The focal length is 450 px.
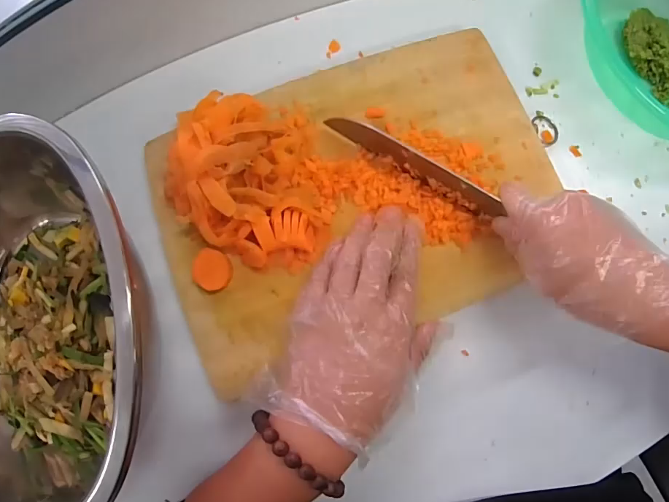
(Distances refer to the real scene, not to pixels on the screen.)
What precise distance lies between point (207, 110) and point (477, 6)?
272 mm

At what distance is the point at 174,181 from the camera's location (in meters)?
0.31

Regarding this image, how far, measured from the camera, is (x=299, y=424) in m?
0.24

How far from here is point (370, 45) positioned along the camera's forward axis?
376mm

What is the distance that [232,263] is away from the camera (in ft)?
1.10

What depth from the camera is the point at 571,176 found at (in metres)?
0.34

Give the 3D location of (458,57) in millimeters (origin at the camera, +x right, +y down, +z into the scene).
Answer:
(100, -165, 345)

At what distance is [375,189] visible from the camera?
32.6 cm

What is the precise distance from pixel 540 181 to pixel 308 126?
191 mm

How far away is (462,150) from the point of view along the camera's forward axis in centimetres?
33.0

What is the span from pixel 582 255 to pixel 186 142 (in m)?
0.27

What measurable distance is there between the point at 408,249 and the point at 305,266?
0.08m

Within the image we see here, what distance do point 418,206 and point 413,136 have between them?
60 mm

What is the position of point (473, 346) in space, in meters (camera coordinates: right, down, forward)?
(0.104, 0.074, 0.327)

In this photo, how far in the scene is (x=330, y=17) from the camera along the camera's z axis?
1.251 feet

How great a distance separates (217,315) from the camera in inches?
12.92

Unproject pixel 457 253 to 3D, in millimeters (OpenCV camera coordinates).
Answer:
(90, 2, 321)
